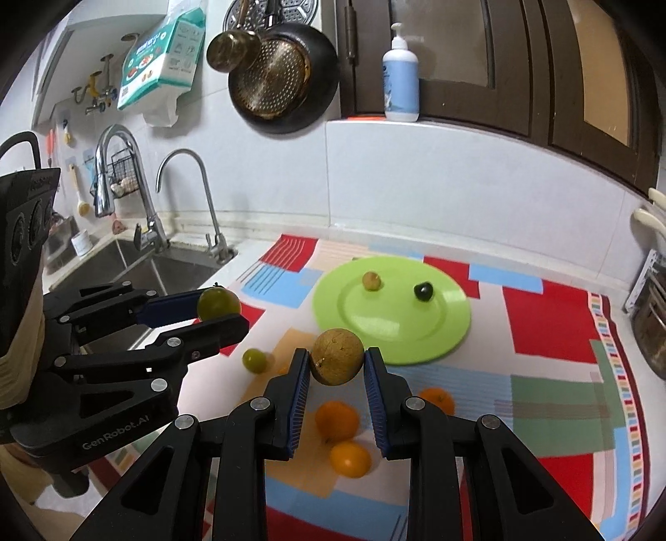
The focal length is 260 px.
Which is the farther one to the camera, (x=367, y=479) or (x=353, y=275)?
(x=353, y=275)

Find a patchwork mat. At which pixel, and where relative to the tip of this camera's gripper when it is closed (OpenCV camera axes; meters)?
[549,315], offset (0.355, 0.013, 0.189)

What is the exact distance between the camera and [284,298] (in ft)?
1.286

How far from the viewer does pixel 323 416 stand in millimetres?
206

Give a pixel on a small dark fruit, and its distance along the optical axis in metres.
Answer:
(423, 290), 0.355 metres

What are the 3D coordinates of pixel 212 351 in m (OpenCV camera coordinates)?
(-0.060, 0.032, 0.111)

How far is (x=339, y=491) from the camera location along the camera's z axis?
0.171 meters

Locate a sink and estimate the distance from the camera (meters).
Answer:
[137, 271], 0.538 meters

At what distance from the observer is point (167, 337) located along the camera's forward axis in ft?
0.319

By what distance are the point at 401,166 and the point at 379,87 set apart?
169mm

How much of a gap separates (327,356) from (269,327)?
25.0 cm

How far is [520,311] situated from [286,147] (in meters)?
0.508

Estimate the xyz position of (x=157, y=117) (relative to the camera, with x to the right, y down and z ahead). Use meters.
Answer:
(-0.435, -0.408, 0.404)

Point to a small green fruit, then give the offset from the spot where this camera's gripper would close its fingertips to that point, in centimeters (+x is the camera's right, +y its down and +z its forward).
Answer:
[254, 360], offset (-9.4, 4.7, 14.2)

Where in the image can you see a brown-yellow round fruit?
[338,356]

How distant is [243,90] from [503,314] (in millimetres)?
583

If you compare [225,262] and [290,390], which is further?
[225,262]

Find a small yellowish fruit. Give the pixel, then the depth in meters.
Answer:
(372,281), 0.379 meters

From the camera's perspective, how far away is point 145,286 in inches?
19.18

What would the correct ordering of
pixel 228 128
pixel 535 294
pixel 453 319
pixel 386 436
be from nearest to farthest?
pixel 386 436
pixel 453 319
pixel 535 294
pixel 228 128

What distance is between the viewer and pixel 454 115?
13.79 inches

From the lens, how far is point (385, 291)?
0.385 metres

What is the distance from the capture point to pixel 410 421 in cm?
7.0
